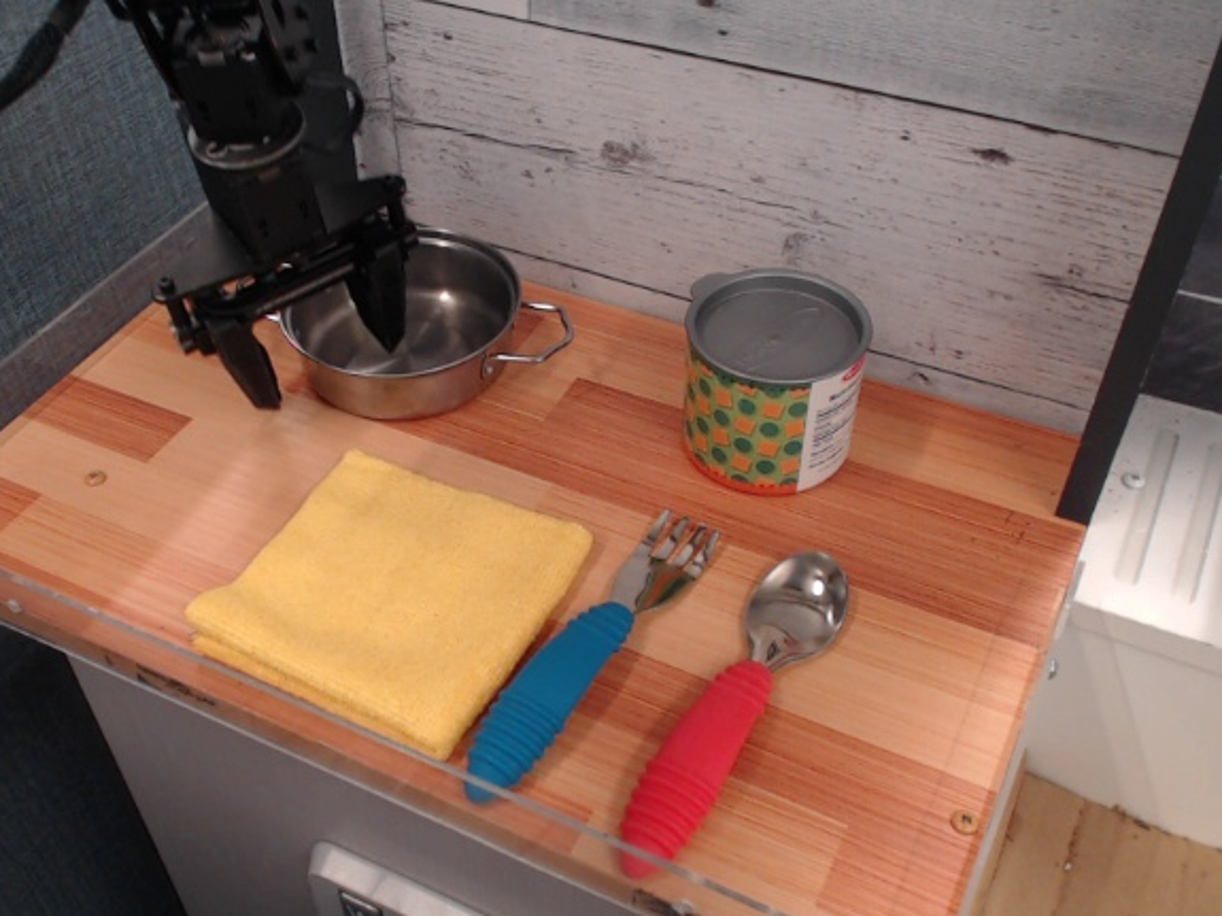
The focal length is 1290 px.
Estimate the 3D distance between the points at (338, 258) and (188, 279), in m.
0.058
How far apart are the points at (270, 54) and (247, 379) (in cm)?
12.3
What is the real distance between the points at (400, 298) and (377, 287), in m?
0.013
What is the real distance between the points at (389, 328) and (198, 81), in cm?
12.9
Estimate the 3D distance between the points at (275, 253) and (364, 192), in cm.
4.5
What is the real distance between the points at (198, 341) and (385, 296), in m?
0.073
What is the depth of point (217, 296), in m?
0.472
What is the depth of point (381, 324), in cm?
51.4
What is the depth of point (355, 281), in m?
0.516
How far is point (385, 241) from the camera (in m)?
0.490
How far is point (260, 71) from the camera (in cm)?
41.3
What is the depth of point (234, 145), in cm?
43.3
